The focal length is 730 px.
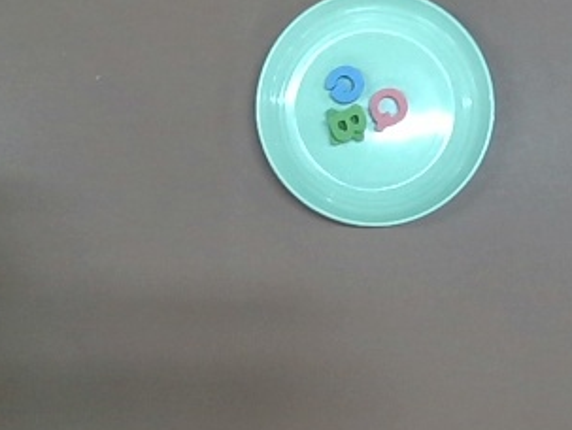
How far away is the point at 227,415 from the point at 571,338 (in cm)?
30.4

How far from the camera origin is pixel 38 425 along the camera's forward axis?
659 millimetres

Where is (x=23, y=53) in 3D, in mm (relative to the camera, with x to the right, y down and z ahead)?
(-228, -141, 653)

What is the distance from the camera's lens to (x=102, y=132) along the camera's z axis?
2.126 ft

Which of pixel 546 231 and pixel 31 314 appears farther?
pixel 31 314

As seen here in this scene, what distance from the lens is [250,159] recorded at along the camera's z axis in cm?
63.6

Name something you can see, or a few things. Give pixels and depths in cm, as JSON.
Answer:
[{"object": "mint green plate", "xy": [433, 149], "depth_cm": 61.3}]

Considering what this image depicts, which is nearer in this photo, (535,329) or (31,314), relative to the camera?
(535,329)

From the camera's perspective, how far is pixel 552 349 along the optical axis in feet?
2.02

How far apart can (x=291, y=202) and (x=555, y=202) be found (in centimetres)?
22.8

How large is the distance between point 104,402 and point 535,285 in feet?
1.27

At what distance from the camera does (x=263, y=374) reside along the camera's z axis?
639 millimetres

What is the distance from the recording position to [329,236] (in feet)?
2.07

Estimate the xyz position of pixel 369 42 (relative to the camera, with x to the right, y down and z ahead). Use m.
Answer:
(0.072, -0.148, 0.617)

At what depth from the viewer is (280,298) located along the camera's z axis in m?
0.64

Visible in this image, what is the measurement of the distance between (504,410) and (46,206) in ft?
1.43

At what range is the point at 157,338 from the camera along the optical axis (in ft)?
2.12
